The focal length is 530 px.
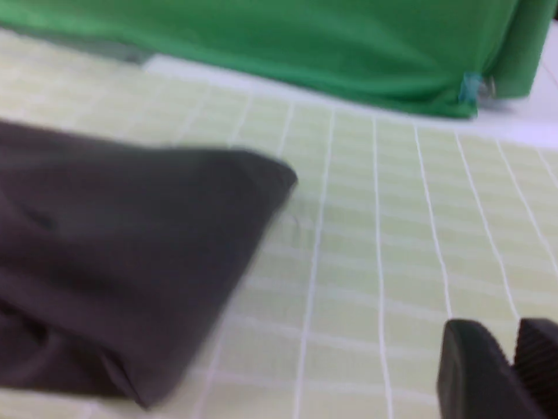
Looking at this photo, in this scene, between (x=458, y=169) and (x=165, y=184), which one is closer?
(x=165, y=184)

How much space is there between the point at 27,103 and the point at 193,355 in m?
0.36

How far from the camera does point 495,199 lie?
50.4cm

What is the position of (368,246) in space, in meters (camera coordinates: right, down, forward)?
(0.071, 0.029, 0.415)

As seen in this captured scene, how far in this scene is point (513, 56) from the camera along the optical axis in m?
0.64

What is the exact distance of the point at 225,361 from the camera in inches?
12.04

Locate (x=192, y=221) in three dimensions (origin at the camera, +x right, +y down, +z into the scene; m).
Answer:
(-0.054, 0.008, 0.333)

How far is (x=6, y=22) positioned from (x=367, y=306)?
0.58m

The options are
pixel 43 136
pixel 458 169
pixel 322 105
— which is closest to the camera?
pixel 43 136

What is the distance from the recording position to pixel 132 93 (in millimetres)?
575

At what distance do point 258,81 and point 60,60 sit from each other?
0.22 m

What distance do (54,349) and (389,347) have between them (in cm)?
19.2

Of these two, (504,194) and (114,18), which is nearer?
(504,194)

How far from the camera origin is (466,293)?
1.262 feet

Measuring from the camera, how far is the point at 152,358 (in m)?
0.26

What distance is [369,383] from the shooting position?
0.30 m

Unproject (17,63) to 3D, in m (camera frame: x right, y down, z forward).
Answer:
(-0.281, -0.158, 0.592)

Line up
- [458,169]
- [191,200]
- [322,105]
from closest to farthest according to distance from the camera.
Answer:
[191,200]
[458,169]
[322,105]

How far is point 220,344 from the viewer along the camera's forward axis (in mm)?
316

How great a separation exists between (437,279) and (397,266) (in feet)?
0.10

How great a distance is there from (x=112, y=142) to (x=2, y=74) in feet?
0.57

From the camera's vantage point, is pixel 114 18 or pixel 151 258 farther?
pixel 114 18

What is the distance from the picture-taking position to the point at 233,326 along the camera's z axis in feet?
1.08
